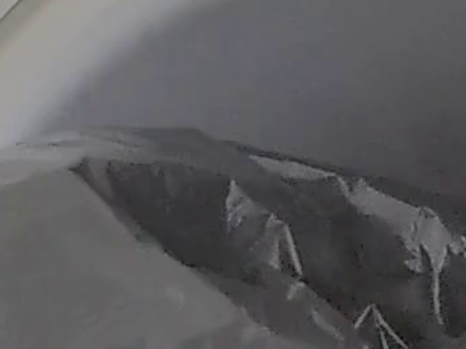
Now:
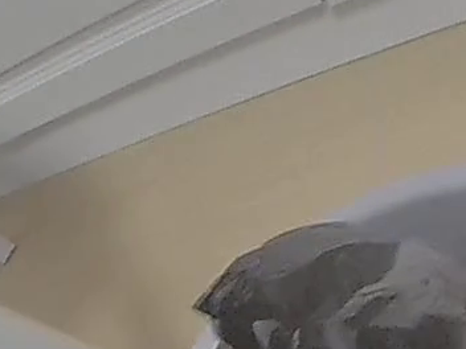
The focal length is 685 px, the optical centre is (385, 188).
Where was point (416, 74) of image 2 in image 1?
out of view
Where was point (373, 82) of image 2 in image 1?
hidden
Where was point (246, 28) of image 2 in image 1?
out of view
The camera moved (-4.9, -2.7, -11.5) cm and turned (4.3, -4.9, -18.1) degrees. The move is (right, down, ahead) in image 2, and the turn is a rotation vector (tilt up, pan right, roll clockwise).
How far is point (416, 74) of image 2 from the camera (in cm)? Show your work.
Same point in image 1: out of view, so can't triangulate
Depth: about 57.9 cm
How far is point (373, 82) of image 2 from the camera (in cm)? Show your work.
Same point in image 1: hidden, so can't triangulate
Depth: about 59.4 cm
